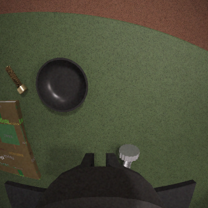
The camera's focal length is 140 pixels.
### Guess how far the bolt @ (x=128, y=154) is from the lens. Round it. Say it as you would aloud.
twenty-three centimetres

### Could you figure out which of the book @ (x=7, y=137) and the point at (x=141, y=64) is farther away?
the book @ (x=7, y=137)

### Let me know how far beyond the point at (x=109, y=70) the point at (x=128, y=130) sits along the viewing direction. Round it. Say it as you would aloud.
four centimetres

### The bowl @ (x=62, y=85) from the book @ (x=7, y=137), distance? Round it. Say it as you would aloud.
eighteen centimetres

